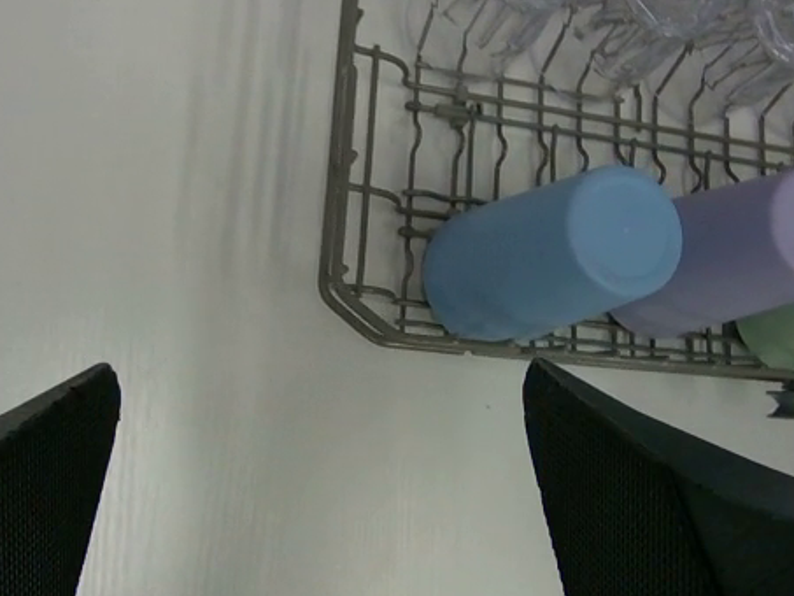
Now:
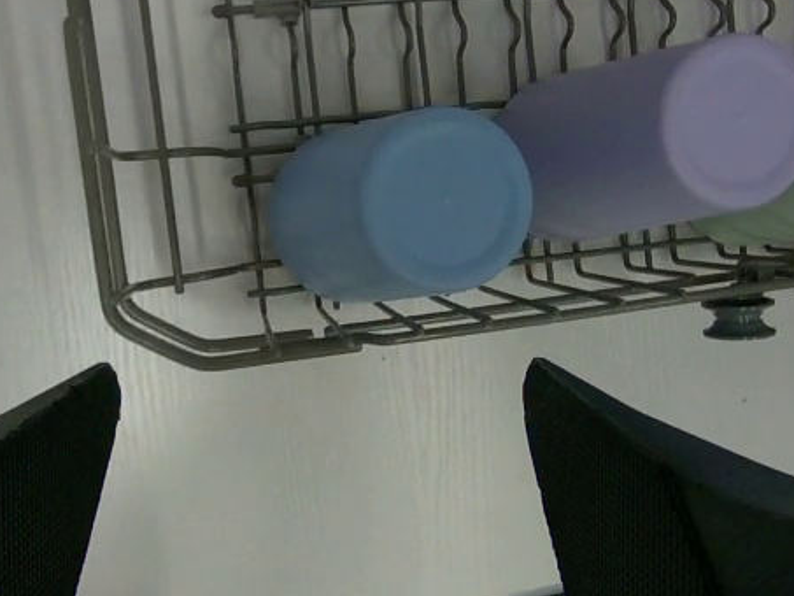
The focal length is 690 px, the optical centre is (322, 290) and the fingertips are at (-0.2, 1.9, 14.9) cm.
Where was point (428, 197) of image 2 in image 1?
[615, 225]
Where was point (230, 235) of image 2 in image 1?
[383, 275]
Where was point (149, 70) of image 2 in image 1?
[368, 130]
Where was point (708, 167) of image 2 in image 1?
out of view
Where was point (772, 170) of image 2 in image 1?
out of view
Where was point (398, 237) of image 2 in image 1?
[593, 247]
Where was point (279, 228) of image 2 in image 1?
[429, 275]
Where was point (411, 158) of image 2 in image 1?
[607, 195]
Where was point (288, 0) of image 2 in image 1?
[463, 109]
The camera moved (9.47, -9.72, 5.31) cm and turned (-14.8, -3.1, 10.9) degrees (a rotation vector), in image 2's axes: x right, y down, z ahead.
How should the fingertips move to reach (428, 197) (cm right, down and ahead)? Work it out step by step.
Same point in image 1: (615, 225)
Lens distortion: small
Without the rotation = (615, 225) rotated by (14.8, 3.1, -10.9) degrees = (646, -32)
Disparity in y = -32 - 197 = -229 px
Pixels from centre = -32 - 290 = -322 px
Depth = (focal length · move down - pixels from centre · move ahead) / disparity = (690 · (-9.72) - (-322) · 5.31) / (-229) = (-6706.8 - (-1709.82)) / (-229) = -4996.98 / (-229) = 21.8 cm
Right of the camera = (x - centre x) · depth / focal length = (428 - 322) · 21.8 / 690 = 3.3 cm
Down from the camera = (y - centre y) · depth / focal length = (197 - 290) · 21.8 / 690 = -2.9 cm
Offset = (right, down, depth) - fingertips = (3.3, -2.9, 21.8) - (-0.2, 1.9, 14.9) = (3.5, -4.8, 6.9) cm
If I closed now, would that point be between the fingertips? no
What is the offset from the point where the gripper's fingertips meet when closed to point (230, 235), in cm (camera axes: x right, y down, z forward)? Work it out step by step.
Same point in image 1: (383, 275)
Lens distortion: small
Without the rotation = (383, 275) rotated by (14.8, 3.1, -10.9) degrees = (403, 76)
Disparity in x = 403 - 230 = 173 px
Pixels from centre = 403 - 322 = 81 px
Depth = (focal length · move right - pixels from centre · move ahead) / disparity = (690 · 9.47 - 81 · 5.31) / 173 = (6534.3 - 430.11) / 173 = 6104.19 / 173 = 35.3 cm
Right of the camera = (x - centre x) · depth / focal length = (230 - 322) · 35.3 / 690 = -4.7 cm
Down from the camera = (y - centre y) · depth / focal length = (235 - 290) · 35.3 / 690 = -2.8 cm
Offset = (right, down, depth) - fingertips = (-4.7, -2.8, 35.3) - (-0.2, 1.9, 14.9) = (-4.5, -4.7, 20.4) cm
If I closed now, would that point be between the fingertips? no
